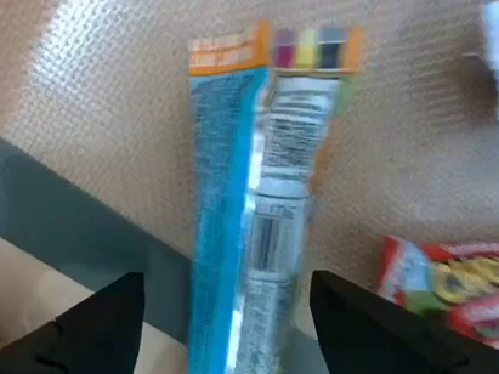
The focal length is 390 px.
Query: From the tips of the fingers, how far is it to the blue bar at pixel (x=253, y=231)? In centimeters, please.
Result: Estimated at 2.2cm.
